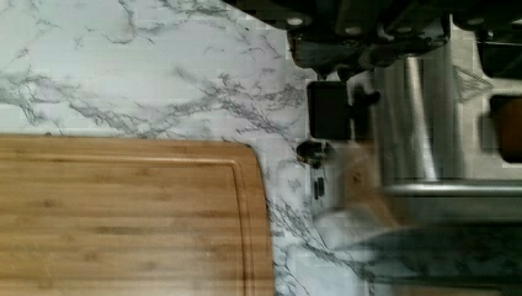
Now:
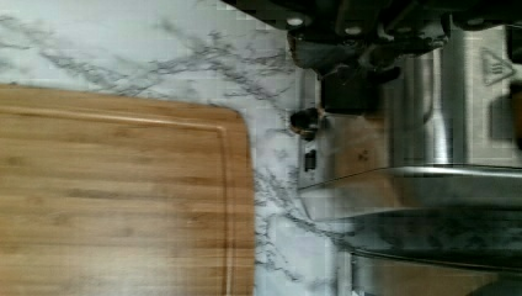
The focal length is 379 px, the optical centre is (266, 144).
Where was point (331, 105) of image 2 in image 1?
[320, 132]
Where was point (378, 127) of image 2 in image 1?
[368, 148]
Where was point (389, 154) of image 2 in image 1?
[380, 174]
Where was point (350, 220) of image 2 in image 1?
[367, 247]
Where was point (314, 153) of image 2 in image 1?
[322, 181]
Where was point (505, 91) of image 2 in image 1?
[485, 105]
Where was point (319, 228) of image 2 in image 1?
[339, 258]
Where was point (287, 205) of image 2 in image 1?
[304, 235]
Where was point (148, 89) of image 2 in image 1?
[166, 131]
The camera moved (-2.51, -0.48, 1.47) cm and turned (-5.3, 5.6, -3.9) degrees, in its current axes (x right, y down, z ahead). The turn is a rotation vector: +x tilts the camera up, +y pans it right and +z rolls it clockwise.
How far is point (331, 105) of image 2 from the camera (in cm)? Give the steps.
Match in image 1: (320, 132)
Lens distortion: small
Without the rotation = (320, 132) rotated by (5.3, -5.6, 3.9) degrees = (285, 99)
Shift in x = 285 − 331 = -46 px
Pixels from centre = 285 − 266 = 19 px
Depth = (focal length × move right − pixels from centre × move ahead) / shift = (379 × (-2.51) − 19 × 1.47) / (-46) = (-951.29 − 27.93) / (-46) = -979.22 / (-46) = 21.3 cm
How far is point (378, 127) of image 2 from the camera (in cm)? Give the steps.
Match in image 1: (368, 148)
Lens distortion: small
Without the rotation = (368, 148) rotated by (5.3, -5.6, 3.9) degrees = (330, 119)
Shift in x = 330 − 378 = -48 px
Pixels from centre = 330 − 266 = 64 px
Depth = (focal length × move right − pixels from centre × move ahead) / shift = (379 × (-2.51) − 64 × 1.47) / (-48) = (-951.29 − 94.08) / (-48) = -1045.37 / (-48) = 21.8 cm
